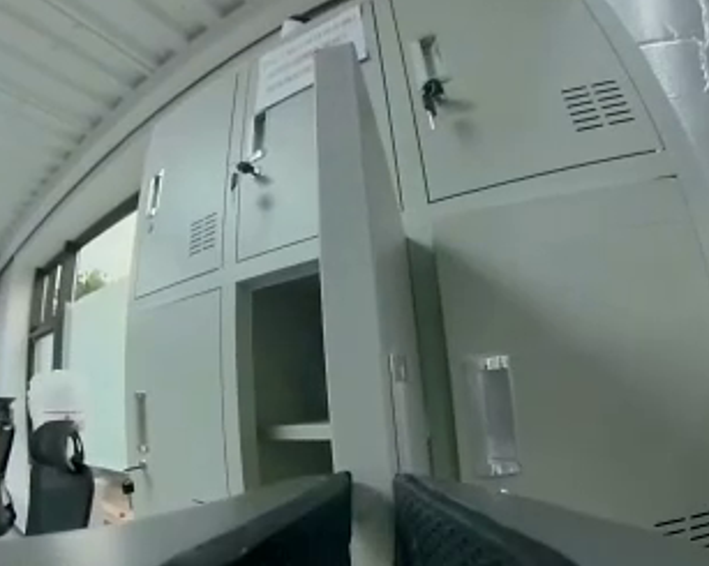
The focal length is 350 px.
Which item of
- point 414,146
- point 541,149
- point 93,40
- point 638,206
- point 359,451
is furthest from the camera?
point 93,40

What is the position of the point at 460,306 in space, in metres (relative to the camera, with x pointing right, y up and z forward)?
(0.105, -0.022, 0.334)

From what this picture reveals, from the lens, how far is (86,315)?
2.39 metres

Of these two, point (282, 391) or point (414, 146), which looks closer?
point (414, 146)

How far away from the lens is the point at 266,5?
4.294 feet

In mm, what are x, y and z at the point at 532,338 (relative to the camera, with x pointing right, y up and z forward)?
(164, -50, 297)

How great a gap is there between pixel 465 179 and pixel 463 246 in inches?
3.24

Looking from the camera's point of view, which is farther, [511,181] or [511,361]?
[511,181]

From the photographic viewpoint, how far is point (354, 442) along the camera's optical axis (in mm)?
110

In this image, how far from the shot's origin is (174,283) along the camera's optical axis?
0.58 metres

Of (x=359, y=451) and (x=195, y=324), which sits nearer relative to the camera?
(x=359, y=451)

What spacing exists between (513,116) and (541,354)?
269 millimetres

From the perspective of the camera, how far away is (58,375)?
1.37 metres

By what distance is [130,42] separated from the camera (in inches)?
58.10

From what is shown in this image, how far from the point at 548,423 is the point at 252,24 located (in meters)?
1.77

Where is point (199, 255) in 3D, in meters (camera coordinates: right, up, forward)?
(-0.257, 0.048, 0.558)

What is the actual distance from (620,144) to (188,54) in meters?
1.94

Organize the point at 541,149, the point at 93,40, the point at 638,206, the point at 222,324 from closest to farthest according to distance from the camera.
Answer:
the point at 638,206 → the point at 541,149 → the point at 222,324 → the point at 93,40

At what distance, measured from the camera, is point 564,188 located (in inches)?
12.42

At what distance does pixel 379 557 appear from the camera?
0.10 m

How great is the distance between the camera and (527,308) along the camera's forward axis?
30.5 centimetres

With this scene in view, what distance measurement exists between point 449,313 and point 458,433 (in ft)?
0.39

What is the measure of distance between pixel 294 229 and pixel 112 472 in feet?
8.29
